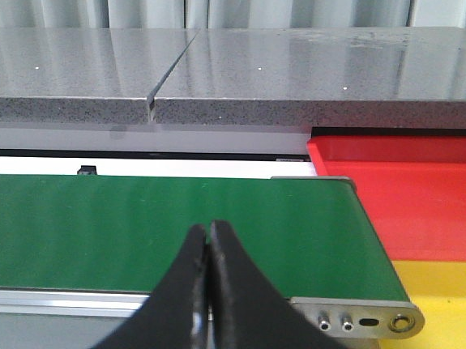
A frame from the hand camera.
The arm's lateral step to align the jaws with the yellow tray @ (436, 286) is 0.191 m to the right.
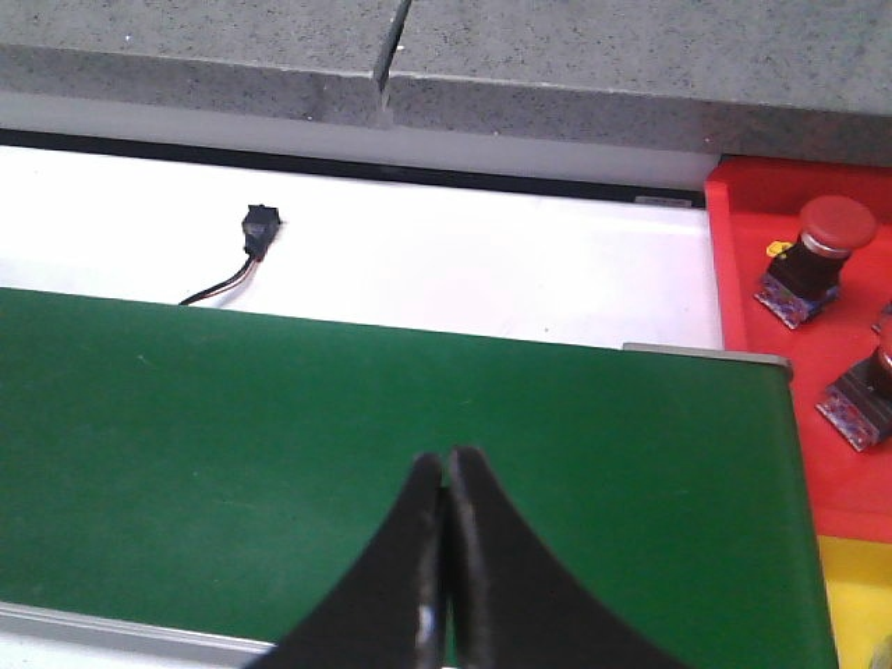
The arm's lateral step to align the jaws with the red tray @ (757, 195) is 0.203 m to the right.
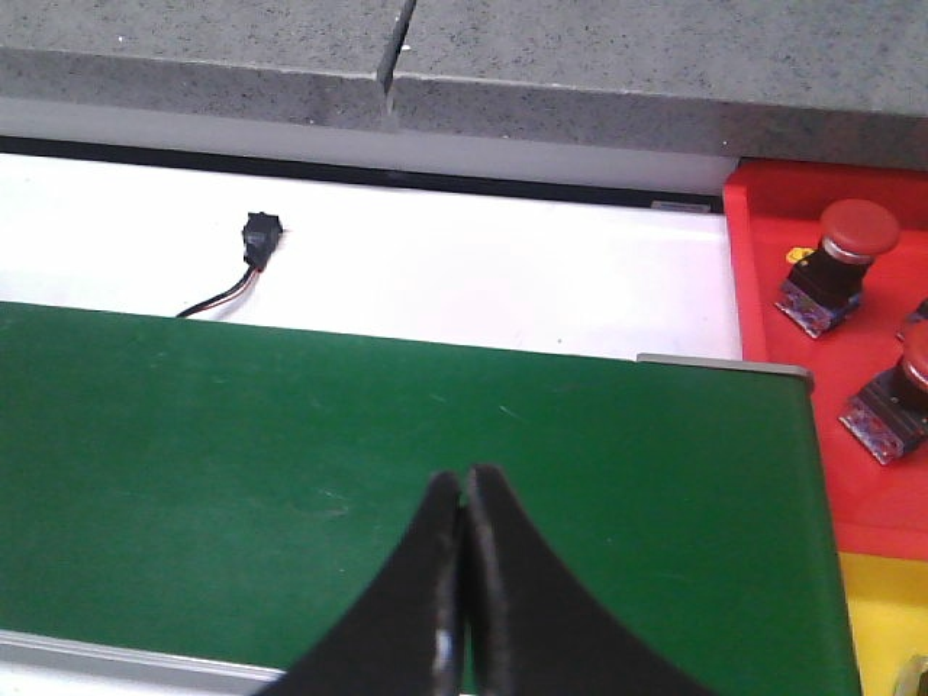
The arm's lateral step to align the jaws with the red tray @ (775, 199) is 0.195 m to the right.
